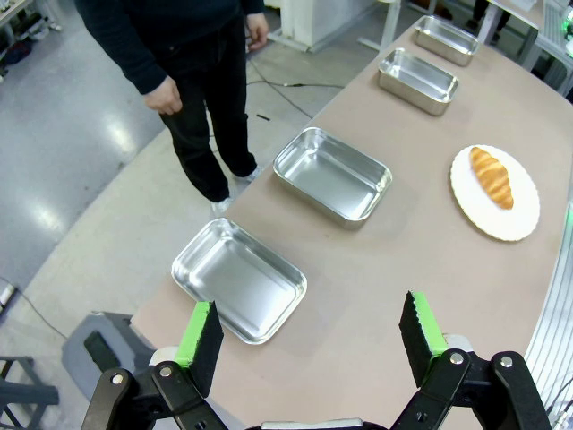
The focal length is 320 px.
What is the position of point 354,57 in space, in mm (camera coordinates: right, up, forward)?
(485, 1150, 2083)

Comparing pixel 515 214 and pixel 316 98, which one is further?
pixel 316 98

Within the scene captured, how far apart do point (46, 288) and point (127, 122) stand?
1.165 m

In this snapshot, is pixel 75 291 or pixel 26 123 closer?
pixel 75 291

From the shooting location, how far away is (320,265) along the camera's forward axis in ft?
1.719

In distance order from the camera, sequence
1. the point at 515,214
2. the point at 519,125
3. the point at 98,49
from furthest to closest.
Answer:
the point at 98,49 > the point at 519,125 > the point at 515,214

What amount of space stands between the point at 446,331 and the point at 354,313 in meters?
0.161

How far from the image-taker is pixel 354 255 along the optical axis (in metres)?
0.530

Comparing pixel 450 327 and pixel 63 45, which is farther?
pixel 63 45

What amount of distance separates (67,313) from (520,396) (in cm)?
183.8

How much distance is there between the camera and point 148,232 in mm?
1569

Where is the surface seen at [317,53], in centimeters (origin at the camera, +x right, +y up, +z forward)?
(21.9, 118.9, 211.4)

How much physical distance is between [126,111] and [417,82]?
6.284 ft

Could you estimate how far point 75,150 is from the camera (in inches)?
72.08

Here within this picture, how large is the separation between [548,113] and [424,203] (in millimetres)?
581

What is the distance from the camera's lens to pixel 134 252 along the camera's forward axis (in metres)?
1.524

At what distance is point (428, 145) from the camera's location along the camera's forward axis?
62.9 cm

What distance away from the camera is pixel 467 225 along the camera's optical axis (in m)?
0.547

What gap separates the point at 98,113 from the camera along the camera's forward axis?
1.962m

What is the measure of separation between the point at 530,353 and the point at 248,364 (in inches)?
20.78

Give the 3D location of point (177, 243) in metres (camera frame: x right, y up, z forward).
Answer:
(-0.537, -0.115, 1.541)

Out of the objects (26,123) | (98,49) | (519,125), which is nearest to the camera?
(519,125)

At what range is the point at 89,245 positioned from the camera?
5.070 feet
